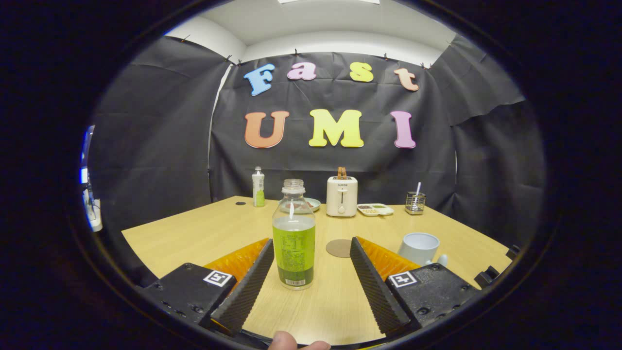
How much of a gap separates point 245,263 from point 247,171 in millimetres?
898

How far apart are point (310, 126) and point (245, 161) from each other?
467 mm

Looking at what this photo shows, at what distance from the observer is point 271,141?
0.90m

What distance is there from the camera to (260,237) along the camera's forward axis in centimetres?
36.7

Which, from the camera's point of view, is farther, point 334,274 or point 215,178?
point 215,178

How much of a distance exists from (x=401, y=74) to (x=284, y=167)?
1.18m

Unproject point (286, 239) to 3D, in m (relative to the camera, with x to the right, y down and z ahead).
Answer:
(-0.034, 0.085, 0.174)

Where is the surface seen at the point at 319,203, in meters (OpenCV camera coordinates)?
(0.018, 0.133, 0.702)

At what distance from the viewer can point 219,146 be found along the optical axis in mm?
866

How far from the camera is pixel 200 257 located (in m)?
0.21

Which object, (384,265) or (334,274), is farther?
(334,274)

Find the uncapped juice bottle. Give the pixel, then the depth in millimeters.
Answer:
(293, 238), 173 millimeters

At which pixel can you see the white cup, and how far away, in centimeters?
(419, 248), 17.4 centimeters

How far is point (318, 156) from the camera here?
34.79 inches

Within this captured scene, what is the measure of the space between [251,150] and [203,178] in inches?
15.22

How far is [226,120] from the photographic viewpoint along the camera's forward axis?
0.87 metres

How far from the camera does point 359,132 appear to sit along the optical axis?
0.86 meters

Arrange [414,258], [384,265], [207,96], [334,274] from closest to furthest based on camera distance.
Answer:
1. [384,265]
2. [414,258]
3. [334,274]
4. [207,96]

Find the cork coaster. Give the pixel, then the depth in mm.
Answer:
(338, 248), 338 mm

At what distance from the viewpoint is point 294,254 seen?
17.5cm
